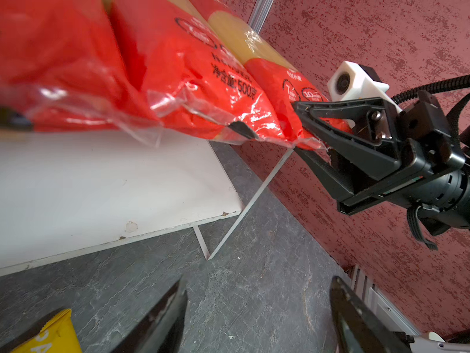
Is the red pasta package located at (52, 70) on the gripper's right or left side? left
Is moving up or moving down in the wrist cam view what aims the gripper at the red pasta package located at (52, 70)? up
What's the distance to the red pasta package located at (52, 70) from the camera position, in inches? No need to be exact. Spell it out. two inches
